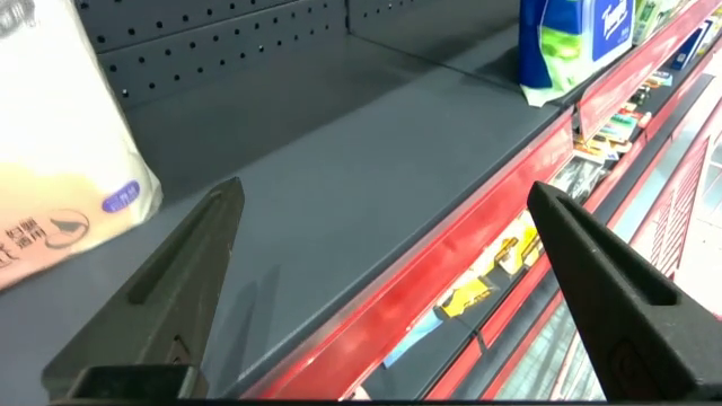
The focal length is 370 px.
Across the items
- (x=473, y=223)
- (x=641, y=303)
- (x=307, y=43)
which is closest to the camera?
(x=641, y=303)

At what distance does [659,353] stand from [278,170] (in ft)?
0.86

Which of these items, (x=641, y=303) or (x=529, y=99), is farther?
(x=529, y=99)

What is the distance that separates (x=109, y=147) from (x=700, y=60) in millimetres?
1888

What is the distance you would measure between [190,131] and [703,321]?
0.35m

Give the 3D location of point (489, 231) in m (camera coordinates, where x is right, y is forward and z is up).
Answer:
(0.102, 0.285, -0.019)

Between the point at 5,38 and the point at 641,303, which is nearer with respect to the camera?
the point at 641,303

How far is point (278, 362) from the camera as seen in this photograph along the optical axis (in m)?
0.18

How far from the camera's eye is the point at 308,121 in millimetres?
340

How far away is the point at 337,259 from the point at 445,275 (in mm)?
79

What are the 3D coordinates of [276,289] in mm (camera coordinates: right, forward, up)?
(-51, 225, -51)

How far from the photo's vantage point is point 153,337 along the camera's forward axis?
0.07 metres

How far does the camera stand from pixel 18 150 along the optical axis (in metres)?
0.18

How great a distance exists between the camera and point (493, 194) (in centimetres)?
27.6

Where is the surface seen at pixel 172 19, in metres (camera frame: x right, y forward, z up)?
(-0.185, 0.355, 0.186)

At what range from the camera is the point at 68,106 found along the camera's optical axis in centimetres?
18.5

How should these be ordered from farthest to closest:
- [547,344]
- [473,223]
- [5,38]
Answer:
1. [547,344]
2. [473,223]
3. [5,38]

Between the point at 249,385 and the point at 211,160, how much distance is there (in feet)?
0.62

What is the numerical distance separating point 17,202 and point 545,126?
1.265ft

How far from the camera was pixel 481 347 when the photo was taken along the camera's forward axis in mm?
673

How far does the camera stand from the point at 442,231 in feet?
0.79

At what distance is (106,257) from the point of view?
0.740 ft

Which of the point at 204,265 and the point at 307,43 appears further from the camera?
the point at 307,43
